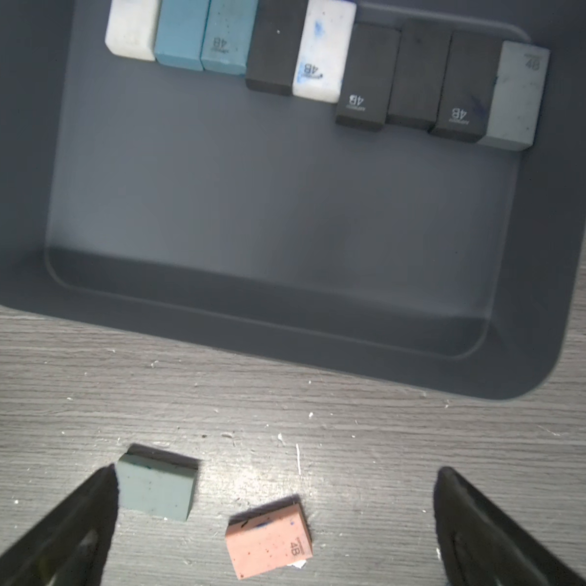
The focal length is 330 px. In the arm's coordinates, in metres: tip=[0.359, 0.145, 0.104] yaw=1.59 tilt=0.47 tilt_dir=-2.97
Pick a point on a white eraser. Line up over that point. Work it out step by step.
White eraser: pixel (325, 66)
Spot straight below the gripper: (297, 390)
Error right in the image ≈ 0.014 m
Error up in the image ≈ 0.160 m
Image right, in the arm's axes = (cos(yaw), sin(yaw)) = (cos(1.59), sin(1.59)) = (-0.019, 1.000)
Image up, in the arm's axes = (-sin(yaw), cos(yaw)) = (-1.000, -0.019)
Move = error right × image right + error up × image up = 0.014 × (-0.019, 1.000) + 0.160 × (-1.000, -0.019) = (-0.160, 0.011) m
Target = tip + move = (0.359, 0.145) + (-0.160, 0.011) = (0.199, 0.156) m
Length of the move = √((-0.160)² + 0.011²) = 0.160 m
Already lined up (within 0.02 m)? 0.160 ≥ 0.02, so no
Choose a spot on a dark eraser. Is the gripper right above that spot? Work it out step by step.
Dark eraser: pixel (374, 41)
Spot straight below the gripper: (297, 390)
Error right in the image ≈ 0.038 m
Error up in the image ≈ 0.171 m
Image right, in the arm's axes = (cos(yaw), sin(yaw)) = (cos(1.59), sin(1.59)) = (-0.019, 1.000)
Image up, in the arm's axes = (-sin(yaw), cos(yaw)) = (-1.000, -0.019)
Move = error right × image right + error up × image up = 0.038 × (-0.019, 1.000) + 0.171 × (-1.000, -0.019) = (-0.172, 0.035) m
Target = tip + move = (0.359, 0.145) + (-0.172, 0.035) = (0.187, 0.180) m
Length of the move = √((-0.172)² + 0.035²) = 0.176 m
Lined up (within 0.02 m)? 0.176 ≥ 0.02, so no
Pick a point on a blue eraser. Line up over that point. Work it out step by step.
Blue eraser: pixel (234, 25)
Spot straight below the gripper: (297, 390)
Error right in the image ≈ -0.033 m
Error up in the image ≈ 0.180 m
Image right, in the arm's axes = (cos(yaw), sin(yaw)) = (cos(1.59), sin(1.59)) = (-0.019, 1.000)
Image up, in the arm's axes = (-sin(yaw), cos(yaw)) = (-1.000, -0.019)
Move = error right × image right + error up × image up = -0.033 × (-0.019, 1.000) + 0.180 × (-1.000, -0.019) = (-0.179, -0.036) m
Target = tip + move = (0.359, 0.145) + (-0.179, -0.036) = (0.180, 0.109) m
Length of the move = √((-0.179)² + (-0.036)²) = 0.183 m
Already lined up (within 0.02 m)? 0.183 ≥ 0.02, so no
